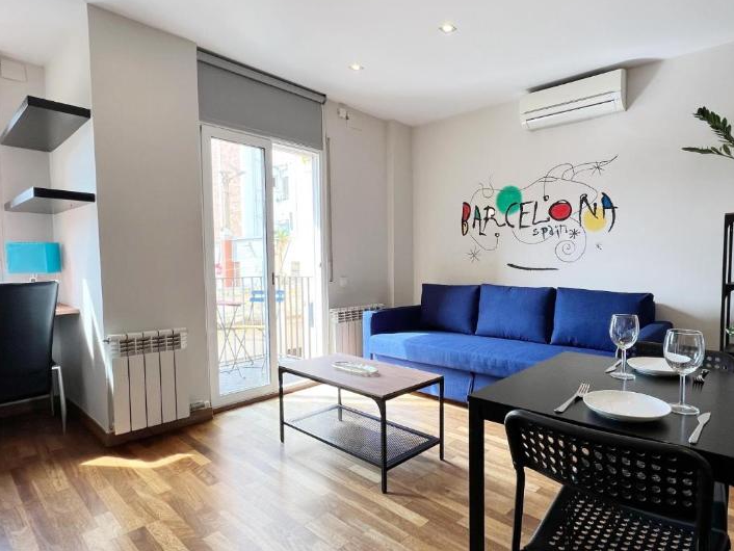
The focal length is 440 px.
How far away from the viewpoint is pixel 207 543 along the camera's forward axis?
1922mm

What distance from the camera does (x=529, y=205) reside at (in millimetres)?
3810

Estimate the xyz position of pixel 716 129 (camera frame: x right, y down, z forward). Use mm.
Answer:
(2149, -899, 2437)

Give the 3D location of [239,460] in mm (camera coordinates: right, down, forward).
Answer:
(-712, 1074, 2667)

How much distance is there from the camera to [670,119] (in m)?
2.97

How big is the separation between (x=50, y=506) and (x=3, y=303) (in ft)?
4.10

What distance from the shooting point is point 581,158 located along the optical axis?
3.46 m

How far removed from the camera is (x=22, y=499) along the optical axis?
2.38 meters

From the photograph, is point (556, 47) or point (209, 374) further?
point (209, 374)

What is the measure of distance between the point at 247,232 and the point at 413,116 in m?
2.09

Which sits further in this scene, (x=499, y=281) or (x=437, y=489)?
(x=499, y=281)

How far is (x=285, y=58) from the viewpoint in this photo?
11.0 feet

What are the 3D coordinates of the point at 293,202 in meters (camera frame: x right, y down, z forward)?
(-0.62, -0.66, 4.15)

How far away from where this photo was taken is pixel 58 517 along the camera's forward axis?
2.20m

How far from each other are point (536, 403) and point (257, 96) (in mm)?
3363

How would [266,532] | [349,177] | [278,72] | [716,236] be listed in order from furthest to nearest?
[349,177]
[278,72]
[716,236]
[266,532]

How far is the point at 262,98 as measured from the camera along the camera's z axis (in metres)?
3.70

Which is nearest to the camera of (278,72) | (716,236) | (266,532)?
(266,532)

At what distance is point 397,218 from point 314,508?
10.4ft

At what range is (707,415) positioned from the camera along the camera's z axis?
38.0 inches

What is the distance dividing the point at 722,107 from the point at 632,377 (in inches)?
103

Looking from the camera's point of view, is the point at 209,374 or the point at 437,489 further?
the point at 209,374

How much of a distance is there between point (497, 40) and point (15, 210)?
3.60m
